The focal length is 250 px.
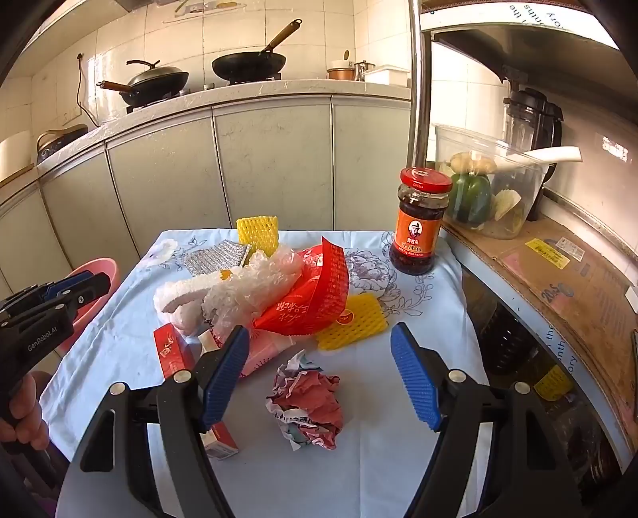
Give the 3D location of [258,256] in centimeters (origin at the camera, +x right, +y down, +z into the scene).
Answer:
(-5.2, -0.5, 20.4)

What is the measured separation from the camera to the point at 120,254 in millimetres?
718

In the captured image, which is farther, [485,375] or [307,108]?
[307,108]

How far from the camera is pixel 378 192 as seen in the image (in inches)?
38.07

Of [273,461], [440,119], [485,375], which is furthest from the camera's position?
[440,119]

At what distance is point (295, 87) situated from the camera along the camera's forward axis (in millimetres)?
628

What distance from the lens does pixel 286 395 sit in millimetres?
158

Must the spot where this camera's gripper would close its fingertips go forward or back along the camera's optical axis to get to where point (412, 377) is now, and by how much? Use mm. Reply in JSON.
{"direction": "back", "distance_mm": 44}

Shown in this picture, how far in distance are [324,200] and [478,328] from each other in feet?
2.277

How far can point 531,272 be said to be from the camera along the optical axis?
254 mm

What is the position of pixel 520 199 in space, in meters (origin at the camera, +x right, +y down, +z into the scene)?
(0.323, -0.102, 0.287)

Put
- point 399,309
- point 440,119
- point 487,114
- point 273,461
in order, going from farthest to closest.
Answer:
point 440,119 > point 487,114 > point 399,309 > point 273,461

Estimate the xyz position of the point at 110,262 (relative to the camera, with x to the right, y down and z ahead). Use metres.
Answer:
(-0.414, 0.000, 0.354)

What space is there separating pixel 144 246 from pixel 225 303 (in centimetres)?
81.1

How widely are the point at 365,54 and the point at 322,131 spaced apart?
73.2 cm

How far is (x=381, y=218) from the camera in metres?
1.049

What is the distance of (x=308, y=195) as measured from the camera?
87.8 centimetres

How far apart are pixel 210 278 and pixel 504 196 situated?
0.421m

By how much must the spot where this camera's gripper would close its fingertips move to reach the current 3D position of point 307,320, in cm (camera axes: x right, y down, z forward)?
(-1.2, 1.3, 7.7)

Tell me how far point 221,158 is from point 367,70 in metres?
0.711

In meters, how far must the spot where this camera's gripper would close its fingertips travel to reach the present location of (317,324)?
0.089

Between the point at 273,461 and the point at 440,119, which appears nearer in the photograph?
the point at 273,461

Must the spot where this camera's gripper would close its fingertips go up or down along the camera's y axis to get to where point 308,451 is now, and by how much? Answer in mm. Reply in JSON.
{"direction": "down", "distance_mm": 113}

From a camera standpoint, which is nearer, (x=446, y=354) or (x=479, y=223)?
(x=446, y=354)

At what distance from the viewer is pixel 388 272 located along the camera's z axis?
1.087 ft

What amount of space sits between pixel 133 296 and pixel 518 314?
0.562m

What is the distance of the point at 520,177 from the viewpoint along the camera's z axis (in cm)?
26.5
